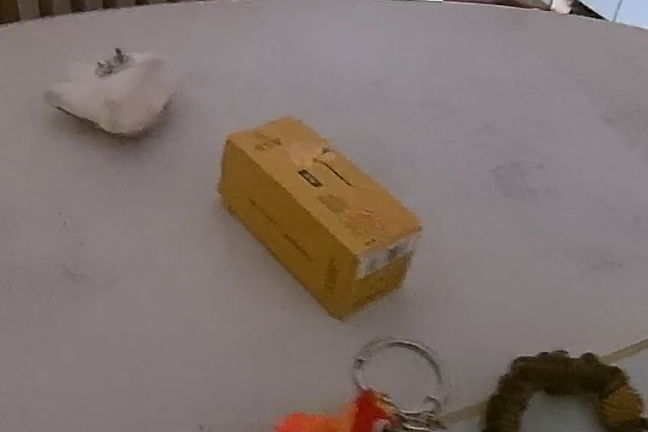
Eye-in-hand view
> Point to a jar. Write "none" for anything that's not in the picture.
none
> Does the yellow carton at (319, 214) surpass 4 inches in width? Reply YES or NO. Write "none" for anything that's not in the picture.
NO
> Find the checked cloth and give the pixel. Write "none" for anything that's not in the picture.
none
